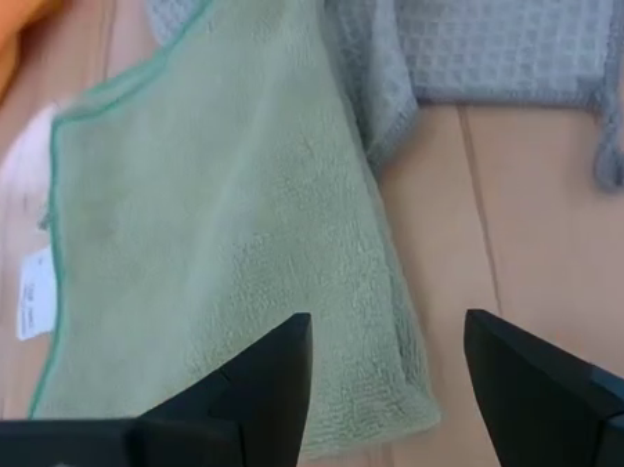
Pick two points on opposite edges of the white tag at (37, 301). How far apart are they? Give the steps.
Real size ≈ 5.0 cm
Edges: (36, 335), (39, 250)
Apparent size = sqrt((39 - 36)^2 + (335 - 250)^2) = 85 px
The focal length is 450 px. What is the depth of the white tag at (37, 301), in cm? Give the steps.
Distance = focal length * real size / apparent size = 450 * 5.0 / 85 = 26.5 cm
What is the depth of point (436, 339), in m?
0.157
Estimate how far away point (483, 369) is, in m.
0.094
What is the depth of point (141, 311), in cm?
21.3
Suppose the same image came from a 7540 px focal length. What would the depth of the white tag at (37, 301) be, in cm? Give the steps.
Distance = focal length * real size / apparent size = 7540 * 5.0 / 85 = 443.5 cm
